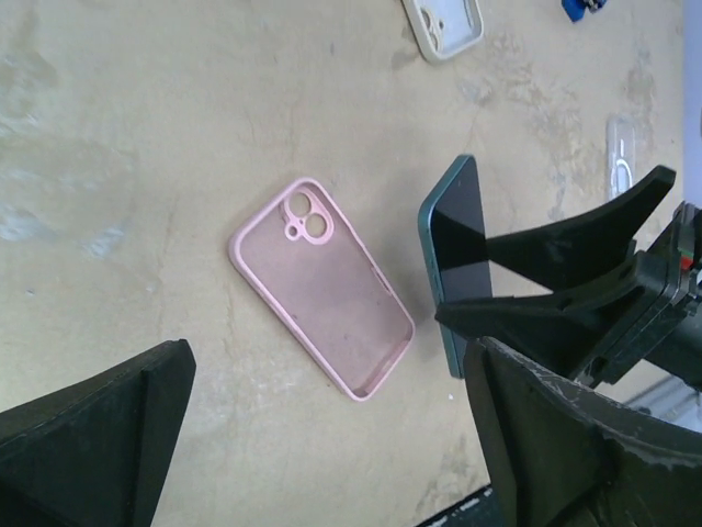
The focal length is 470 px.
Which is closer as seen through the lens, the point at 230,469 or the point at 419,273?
the point at 230,469

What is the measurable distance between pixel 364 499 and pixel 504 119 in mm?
344

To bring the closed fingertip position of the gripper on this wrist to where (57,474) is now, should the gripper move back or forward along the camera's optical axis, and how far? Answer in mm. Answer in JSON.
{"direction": "back", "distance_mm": 68}

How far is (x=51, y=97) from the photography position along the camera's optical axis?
0.225 metres

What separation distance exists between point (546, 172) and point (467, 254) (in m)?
0.234

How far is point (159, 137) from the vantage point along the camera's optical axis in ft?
0.837

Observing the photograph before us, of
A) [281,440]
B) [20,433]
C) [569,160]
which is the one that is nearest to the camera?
[20,433]

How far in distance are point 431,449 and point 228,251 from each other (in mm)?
240

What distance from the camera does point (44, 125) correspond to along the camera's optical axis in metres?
0.224

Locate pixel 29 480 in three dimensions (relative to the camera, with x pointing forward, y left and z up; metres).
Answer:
(0.073, 0.050, -0.034)

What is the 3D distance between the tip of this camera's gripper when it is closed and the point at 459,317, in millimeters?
145

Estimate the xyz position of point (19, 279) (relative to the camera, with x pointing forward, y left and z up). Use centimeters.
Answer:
(22.0, 15.5, -0.7)

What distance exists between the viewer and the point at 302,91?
0.306 metres

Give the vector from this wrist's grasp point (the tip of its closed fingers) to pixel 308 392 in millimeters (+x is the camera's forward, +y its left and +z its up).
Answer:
(168, 22, -60)

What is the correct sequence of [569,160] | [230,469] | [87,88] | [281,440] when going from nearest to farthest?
[87,88], [230,469], [281,440], [569,160]

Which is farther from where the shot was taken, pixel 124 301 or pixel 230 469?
pixel 230 469

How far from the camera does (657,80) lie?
62.8cm

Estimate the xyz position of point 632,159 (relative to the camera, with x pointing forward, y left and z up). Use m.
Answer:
(0.591, -0.357, 0.131)

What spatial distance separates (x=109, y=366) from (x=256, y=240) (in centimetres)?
10.6

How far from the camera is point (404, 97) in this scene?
0.359 m

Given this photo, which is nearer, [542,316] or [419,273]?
[542,316]

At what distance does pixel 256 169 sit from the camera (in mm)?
289

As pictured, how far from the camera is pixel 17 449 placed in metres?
0.070

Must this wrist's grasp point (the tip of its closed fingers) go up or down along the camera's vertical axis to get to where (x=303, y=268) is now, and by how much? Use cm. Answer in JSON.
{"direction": "up", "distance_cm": 2.3}

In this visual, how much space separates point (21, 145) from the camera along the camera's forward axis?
8.61 inches

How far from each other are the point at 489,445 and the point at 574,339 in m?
0.131

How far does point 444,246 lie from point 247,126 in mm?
138
